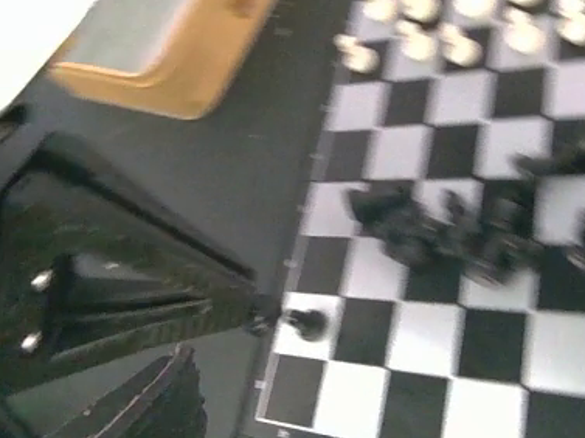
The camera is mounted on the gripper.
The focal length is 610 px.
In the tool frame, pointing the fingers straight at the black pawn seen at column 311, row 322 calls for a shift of 39 mm to the left and 122 mm down.
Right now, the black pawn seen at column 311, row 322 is 207 mm from the gripper tips.
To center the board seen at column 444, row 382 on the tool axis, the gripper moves 24 mm to the right and 124 mm down.
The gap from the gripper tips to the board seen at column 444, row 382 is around 179 mm.
